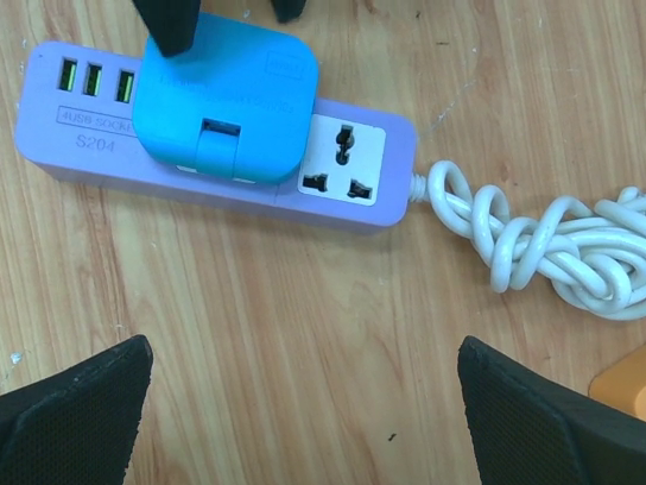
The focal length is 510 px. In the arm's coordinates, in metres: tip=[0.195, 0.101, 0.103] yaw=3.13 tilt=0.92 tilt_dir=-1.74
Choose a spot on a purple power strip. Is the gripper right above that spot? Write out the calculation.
Purple power strip: pixel (77, 139)
Where the gripper would land: (270, 330)
Gap right in the image ≈ -0.078 m
Gap up in the image ≈ 0.076 m
Image right, in the arm's axes = (cos(yaw), sin(yaw)) = (cos(3.13), sin(3.13)) = (-1.000, 0.012)
Image up, in the arm's axes = (-sin(yaw), cos(yaw)) = (-0.012, -1.000)
Move = gap right × image right + gap up × image up = -0.078 × (-1.000, 0.012) + 0.076 × (-0.012, -1.000) = (0.077, -0.077) m
Goal = tip + move = (0.195, 0.101) + (0.077, -0.077) = (0.272, 0.024) m
Length of the move = √(0.077² + (-0.077)²) = 0.109 m
Lined up (within 0.02 m)? 0.109 ≥ 0.02, so no
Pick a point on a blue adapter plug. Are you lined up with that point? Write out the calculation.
Blue adapter plug: pixel (225, 95)
Where the gripper would land: (270, 330)
Gap right in the image ≈ -0.022 m
Gap up in the image ≈ 0.091 m
Image right, in the arm's axes = (cos(yaw), sin(yaw)) = (cos(3.13), sin(3.13)) = (-1.000, 0.012)
Image up, in the arm's axes = (-sin(yaw), cos(yaw)) = (-0.012, -1.000)
Move = gap right × image right + gap up × image up = -0.022 × (-1.000, 0.012) + 0.091 × (-0.012, -1.000) = (0.021, -0.091) m
Goal = tip + move = (0.195, 0.101) + (0.021, -0.091) = (0.216, 0.010) m
Length of the move = √(0.021² + (-0.091)²) = 0.093 m
Lined up (within 0.02 m)? 0.093 ≥ 0.02, so no
